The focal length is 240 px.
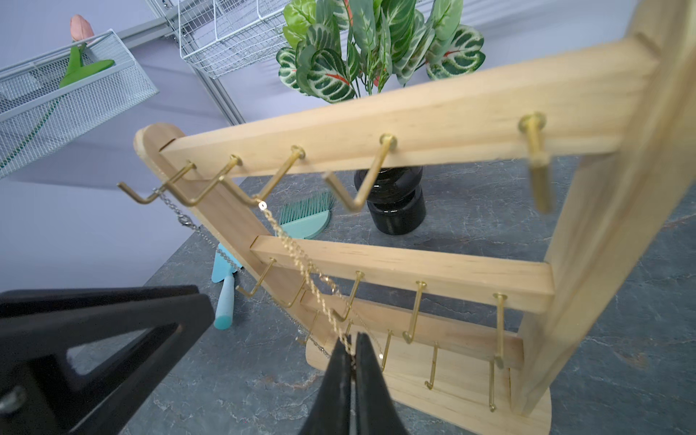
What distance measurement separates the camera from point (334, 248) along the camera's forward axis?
17.2 cm

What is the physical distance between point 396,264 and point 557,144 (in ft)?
0.30

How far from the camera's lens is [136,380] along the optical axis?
90mm

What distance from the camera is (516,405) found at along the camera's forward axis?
0.20m

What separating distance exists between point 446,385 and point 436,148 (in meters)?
0.24

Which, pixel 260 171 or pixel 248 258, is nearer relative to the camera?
pixel 260 171

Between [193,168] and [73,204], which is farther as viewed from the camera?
[73,204]

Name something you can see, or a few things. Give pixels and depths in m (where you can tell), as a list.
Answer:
- thin gold chain necklace (301,259)
- pale wooden stand (414,272): 0.133 m

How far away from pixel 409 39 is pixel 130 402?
31.6cm

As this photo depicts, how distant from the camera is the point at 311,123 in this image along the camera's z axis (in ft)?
0.32

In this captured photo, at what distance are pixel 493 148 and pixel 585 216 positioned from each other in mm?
42

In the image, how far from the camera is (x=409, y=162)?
0.303ft

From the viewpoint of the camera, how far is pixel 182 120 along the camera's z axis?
25.30 inches

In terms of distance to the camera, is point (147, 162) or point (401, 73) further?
point (401, 73)

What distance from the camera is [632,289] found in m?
0.25

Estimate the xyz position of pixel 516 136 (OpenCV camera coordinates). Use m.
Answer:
(0.050, -0.021, 0.073)

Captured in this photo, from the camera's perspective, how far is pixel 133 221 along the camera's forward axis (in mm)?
570

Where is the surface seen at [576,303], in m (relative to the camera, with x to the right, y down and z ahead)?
(0.088, 0.033, 0.095)
